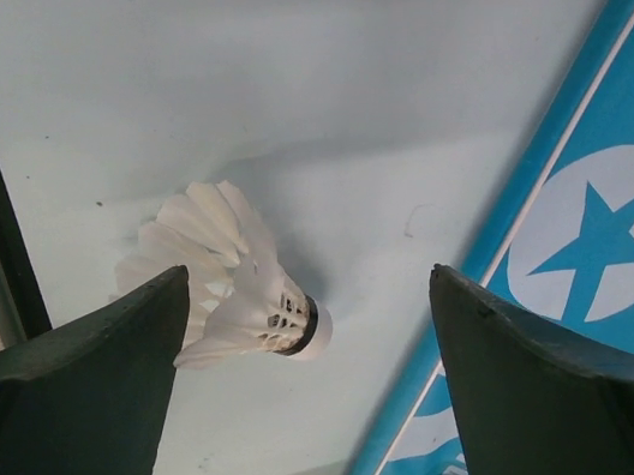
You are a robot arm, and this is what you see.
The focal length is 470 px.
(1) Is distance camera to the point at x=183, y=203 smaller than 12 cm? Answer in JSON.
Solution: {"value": false}
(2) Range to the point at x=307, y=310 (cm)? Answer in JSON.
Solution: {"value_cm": 18.1}
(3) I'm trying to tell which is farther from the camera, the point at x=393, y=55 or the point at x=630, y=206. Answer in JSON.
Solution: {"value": "point at x=630, y=206"}
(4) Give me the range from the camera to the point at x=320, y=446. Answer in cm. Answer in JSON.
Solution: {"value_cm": 24.7}
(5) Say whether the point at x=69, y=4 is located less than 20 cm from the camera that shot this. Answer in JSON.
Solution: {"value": true}
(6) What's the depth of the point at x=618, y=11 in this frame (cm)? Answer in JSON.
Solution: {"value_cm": 17.9}
